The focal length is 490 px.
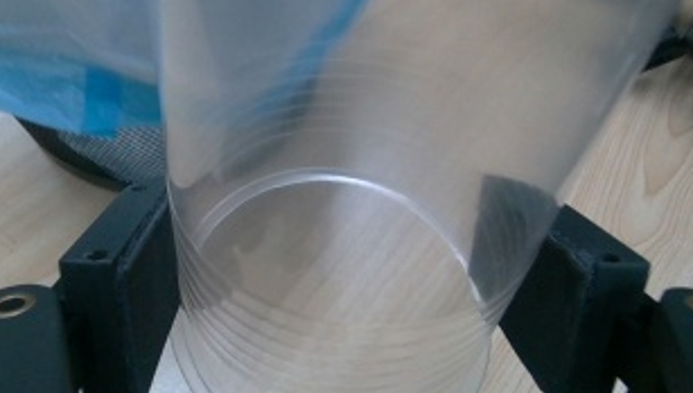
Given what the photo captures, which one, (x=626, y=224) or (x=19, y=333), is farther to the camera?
(x=626, y=224)

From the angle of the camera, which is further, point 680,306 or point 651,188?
point 651,188

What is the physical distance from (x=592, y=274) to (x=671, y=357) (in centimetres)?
1.5

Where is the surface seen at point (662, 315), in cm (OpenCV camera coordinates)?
(4.5, 1.7, 7.4)

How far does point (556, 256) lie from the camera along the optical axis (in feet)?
0.280

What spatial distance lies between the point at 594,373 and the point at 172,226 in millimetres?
78

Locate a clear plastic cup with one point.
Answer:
(341, 285)

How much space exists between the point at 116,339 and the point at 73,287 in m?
0.010

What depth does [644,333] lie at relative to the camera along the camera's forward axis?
0.077 meters

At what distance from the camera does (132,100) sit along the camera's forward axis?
17.0 cm

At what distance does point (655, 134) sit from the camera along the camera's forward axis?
1.115 feet

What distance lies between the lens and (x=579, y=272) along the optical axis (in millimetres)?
80

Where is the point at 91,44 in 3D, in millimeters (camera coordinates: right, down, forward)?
(-81, -48, 150)

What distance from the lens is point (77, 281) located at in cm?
7.0

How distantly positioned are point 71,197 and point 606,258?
26.7cm

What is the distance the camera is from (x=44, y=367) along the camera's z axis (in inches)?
2.19

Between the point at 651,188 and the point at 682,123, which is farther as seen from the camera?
the point at 682,123

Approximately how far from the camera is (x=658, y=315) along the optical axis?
0.244 ft
